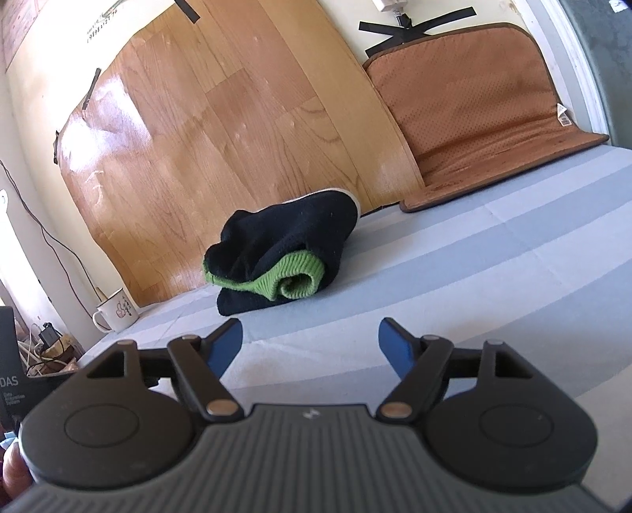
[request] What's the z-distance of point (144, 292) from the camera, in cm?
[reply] 64.9 cm
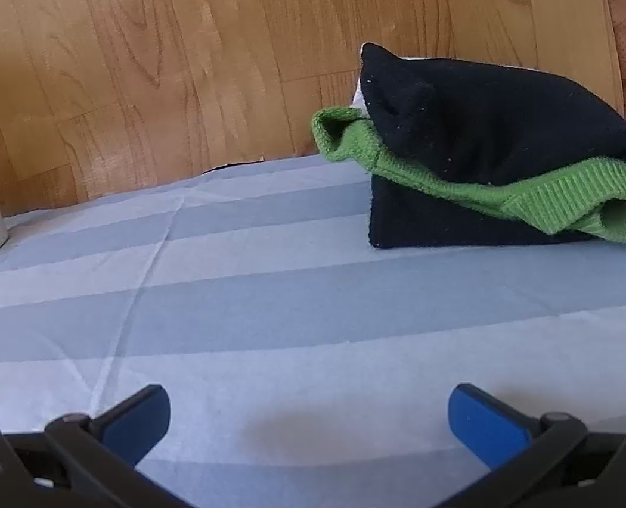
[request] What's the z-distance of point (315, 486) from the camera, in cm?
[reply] 13.0 cm
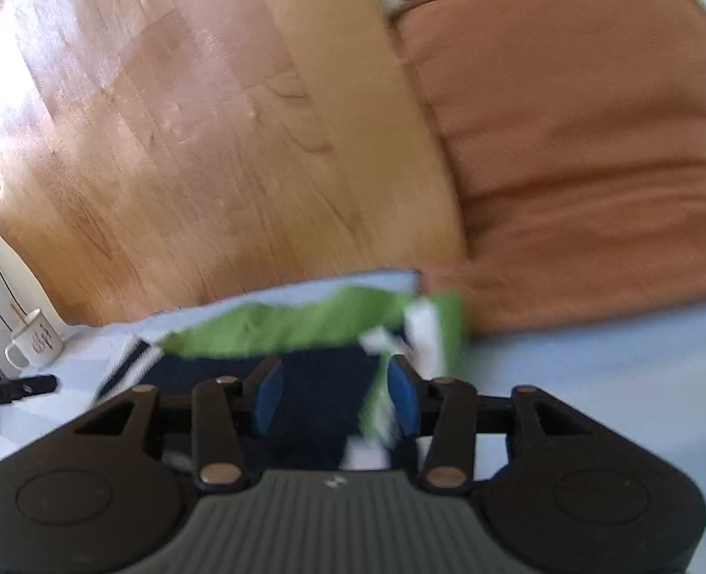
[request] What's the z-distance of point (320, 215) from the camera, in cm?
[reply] 35.7 cm
